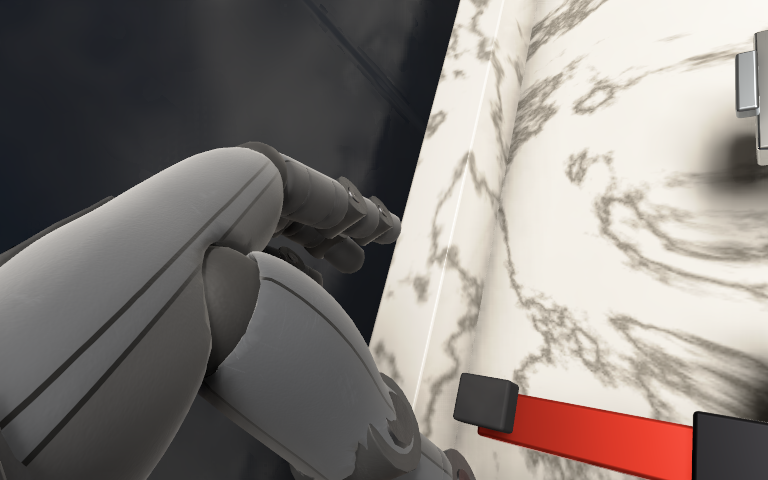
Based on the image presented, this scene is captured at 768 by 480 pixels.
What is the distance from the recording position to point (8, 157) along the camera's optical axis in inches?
8.51

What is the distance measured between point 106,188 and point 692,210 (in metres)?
0.349

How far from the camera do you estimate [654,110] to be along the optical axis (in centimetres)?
34.8

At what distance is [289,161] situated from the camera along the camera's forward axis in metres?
0.143

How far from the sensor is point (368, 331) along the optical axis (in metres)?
0.404

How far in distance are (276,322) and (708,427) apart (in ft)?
0.610

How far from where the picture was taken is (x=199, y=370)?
0.074 metres

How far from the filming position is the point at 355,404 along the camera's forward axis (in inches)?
3.70

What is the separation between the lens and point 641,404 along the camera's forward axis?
0.273 meters

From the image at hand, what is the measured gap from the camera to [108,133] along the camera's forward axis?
249 millimetres

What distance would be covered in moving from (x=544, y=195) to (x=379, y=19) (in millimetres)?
219

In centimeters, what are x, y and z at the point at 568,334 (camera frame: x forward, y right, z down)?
(31.5, 12.4, 6.3)

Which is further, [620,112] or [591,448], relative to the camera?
[620,112]

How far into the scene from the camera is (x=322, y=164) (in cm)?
36.8

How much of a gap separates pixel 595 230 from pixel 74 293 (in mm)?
334

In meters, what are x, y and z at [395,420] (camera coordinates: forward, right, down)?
(0.104, 0.003, 0.040)

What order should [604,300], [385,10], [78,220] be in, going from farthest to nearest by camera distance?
[385,10] → [604,300] → [78,220]

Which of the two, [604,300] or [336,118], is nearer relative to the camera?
[604,300]

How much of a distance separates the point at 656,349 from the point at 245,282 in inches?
10.92

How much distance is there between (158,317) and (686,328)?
0.982 feet

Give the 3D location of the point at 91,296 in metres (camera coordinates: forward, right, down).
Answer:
(0.063, -0.039, 0.008)

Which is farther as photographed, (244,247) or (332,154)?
(332,154)

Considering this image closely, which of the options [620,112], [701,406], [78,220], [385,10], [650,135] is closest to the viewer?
[78,220]
